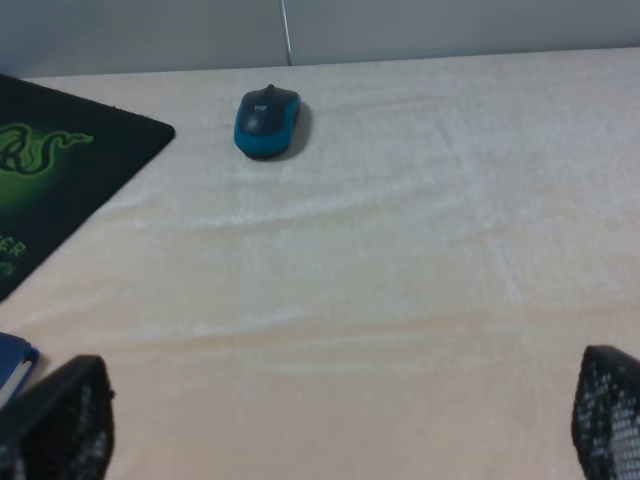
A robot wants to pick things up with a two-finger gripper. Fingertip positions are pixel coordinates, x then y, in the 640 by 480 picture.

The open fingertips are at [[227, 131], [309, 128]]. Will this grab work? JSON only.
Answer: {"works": true}

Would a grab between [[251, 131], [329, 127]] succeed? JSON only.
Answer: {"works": false, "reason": "finger_hits_object"}

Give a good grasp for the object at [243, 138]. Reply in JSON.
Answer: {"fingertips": [[231, 125], [306, 128]]}

